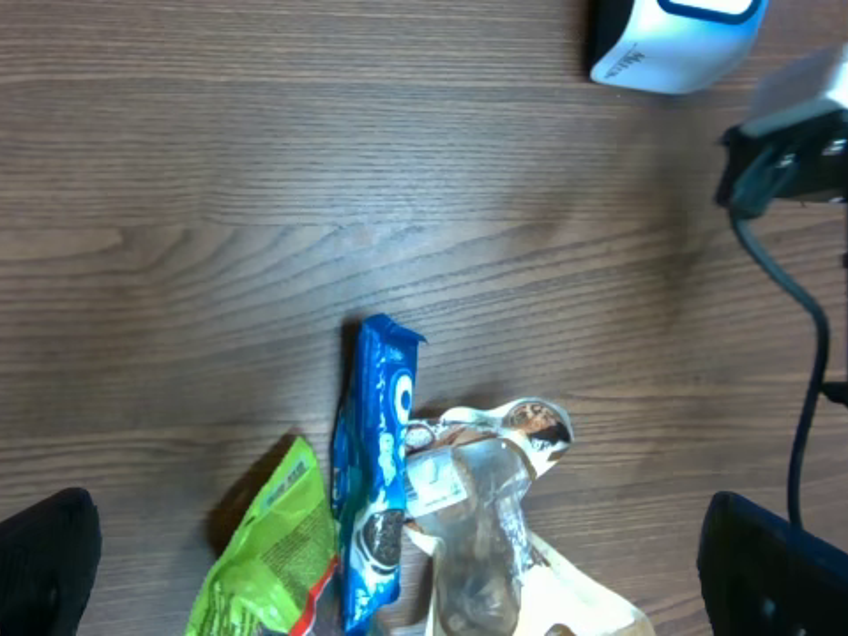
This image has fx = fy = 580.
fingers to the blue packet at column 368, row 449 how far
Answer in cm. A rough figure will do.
24

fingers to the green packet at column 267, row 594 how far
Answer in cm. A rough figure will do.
24

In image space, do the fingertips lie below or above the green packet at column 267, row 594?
above

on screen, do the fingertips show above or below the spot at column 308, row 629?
above

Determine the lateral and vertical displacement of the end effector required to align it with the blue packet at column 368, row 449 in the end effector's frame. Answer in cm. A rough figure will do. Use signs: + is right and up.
[-1, -14]

